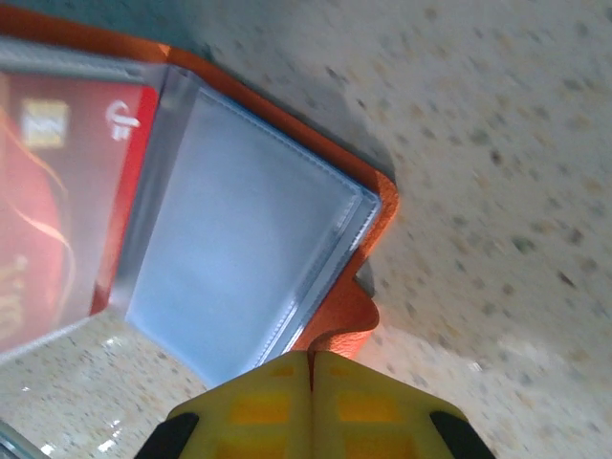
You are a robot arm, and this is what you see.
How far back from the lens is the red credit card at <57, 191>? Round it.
It's roughly 10 cm from the lens.

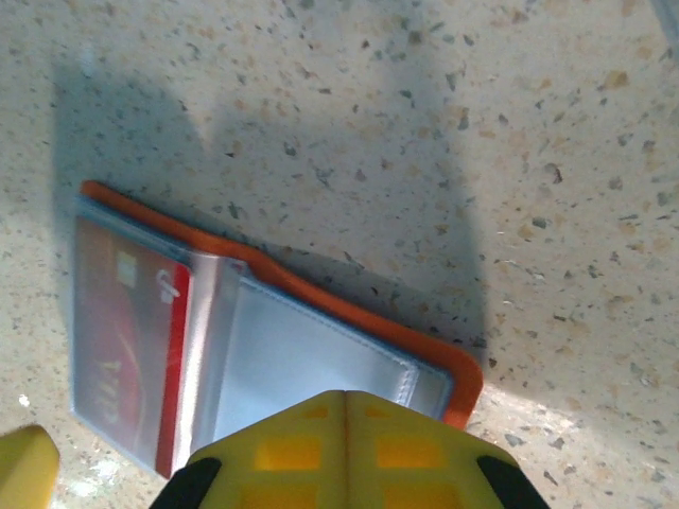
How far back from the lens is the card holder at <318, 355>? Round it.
It's roughly 11 cm from the lens.

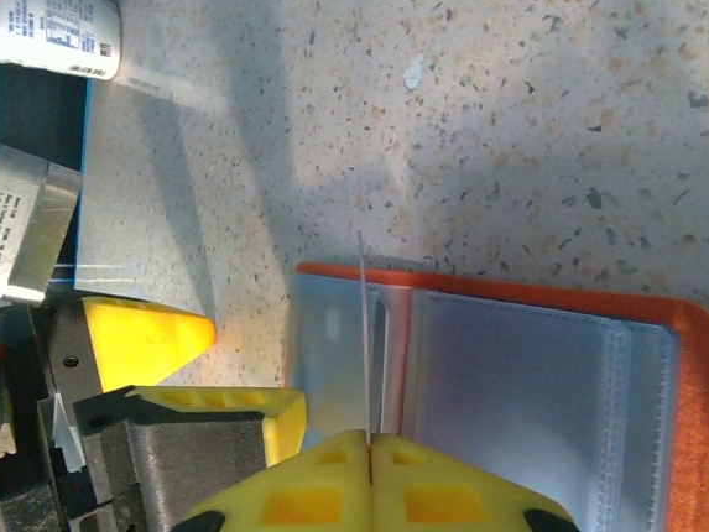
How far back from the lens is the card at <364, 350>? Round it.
It's roughly 15 cm from the lens.

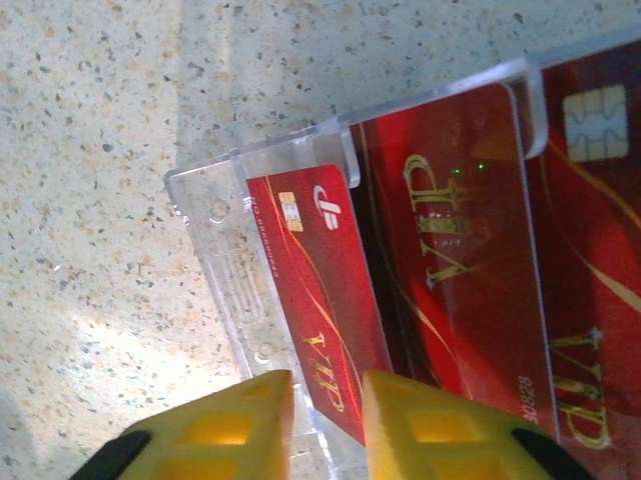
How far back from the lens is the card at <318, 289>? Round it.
It's roughly 11 cm from the lens.

